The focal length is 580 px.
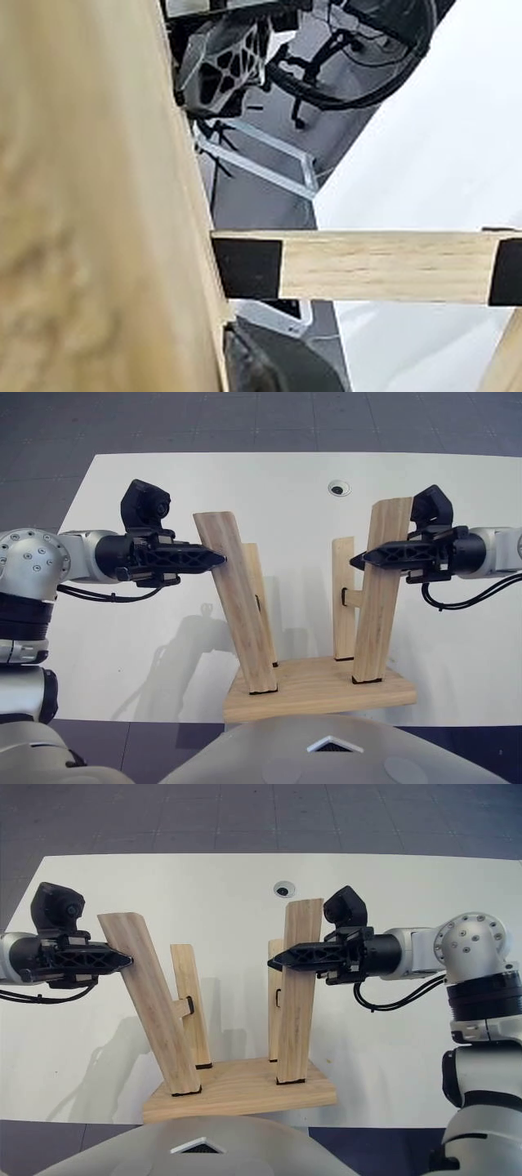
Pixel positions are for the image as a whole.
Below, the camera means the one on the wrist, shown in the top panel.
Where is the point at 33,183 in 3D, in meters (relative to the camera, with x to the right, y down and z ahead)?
(-0.019, -0.001, 0.048)

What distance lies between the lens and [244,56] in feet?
1.04

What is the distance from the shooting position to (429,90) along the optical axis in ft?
1.95

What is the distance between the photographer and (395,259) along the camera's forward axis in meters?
0.24

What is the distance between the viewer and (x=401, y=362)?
1.353 feet

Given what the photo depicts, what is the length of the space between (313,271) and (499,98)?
298 mm

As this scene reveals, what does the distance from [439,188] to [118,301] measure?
46.3 cm

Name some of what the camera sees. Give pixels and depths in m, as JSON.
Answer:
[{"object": "short crossbar", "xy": [386, 269], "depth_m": 0.239}]

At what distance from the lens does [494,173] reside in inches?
17.33

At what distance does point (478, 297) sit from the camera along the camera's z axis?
0.24m

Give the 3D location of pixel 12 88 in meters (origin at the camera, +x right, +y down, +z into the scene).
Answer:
(-0.021, -0.009, 0.048)

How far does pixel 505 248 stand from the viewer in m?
0.23

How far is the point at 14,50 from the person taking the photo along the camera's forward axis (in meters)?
0.05
